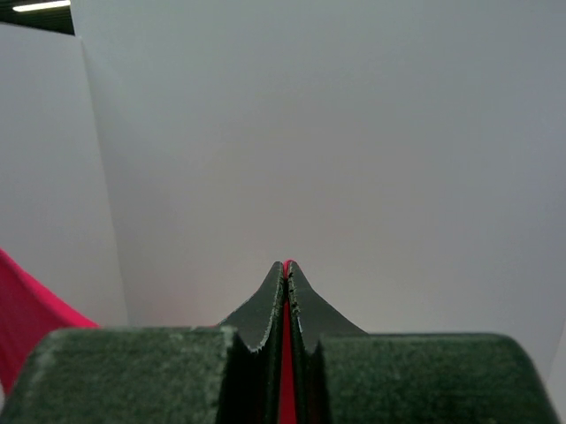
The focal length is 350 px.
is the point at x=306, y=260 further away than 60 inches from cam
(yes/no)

No

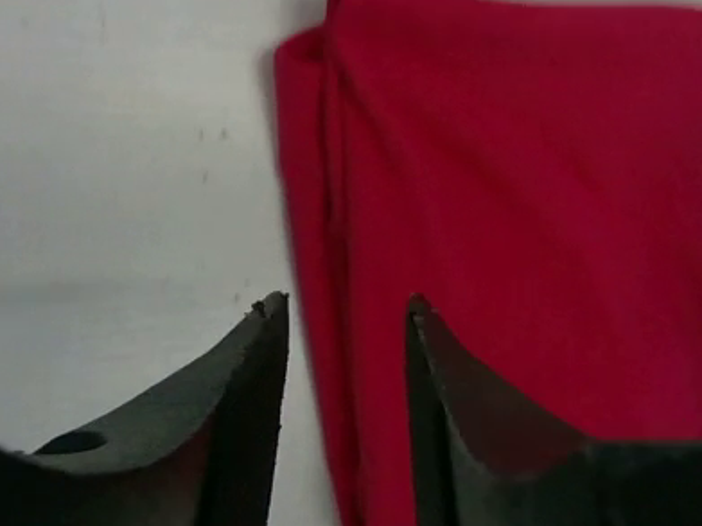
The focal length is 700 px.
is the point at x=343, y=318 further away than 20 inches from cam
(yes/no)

No

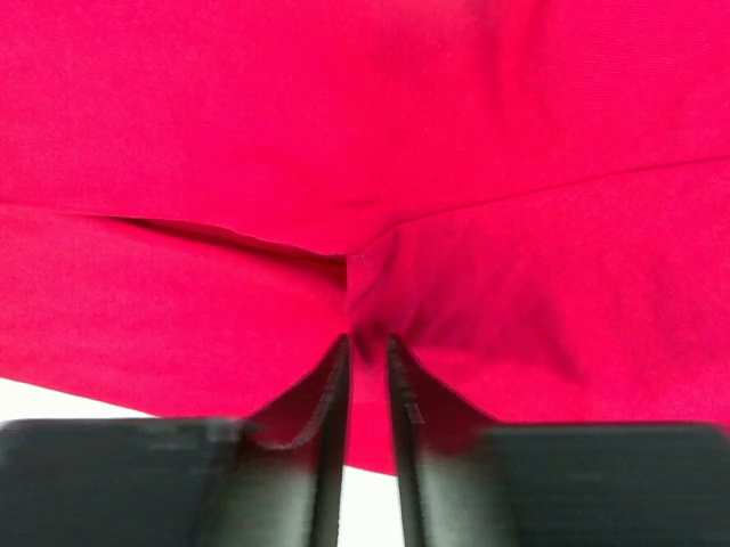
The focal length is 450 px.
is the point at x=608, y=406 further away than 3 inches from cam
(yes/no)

Yes

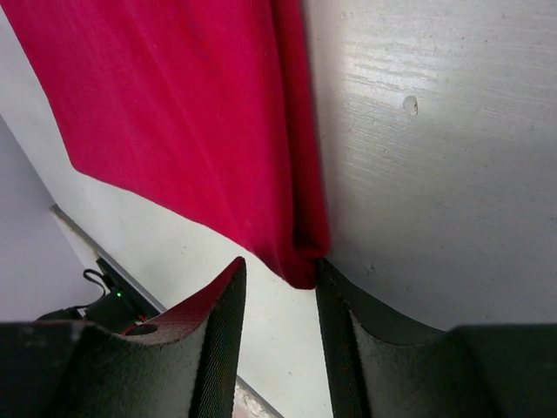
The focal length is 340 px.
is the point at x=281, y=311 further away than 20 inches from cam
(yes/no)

No

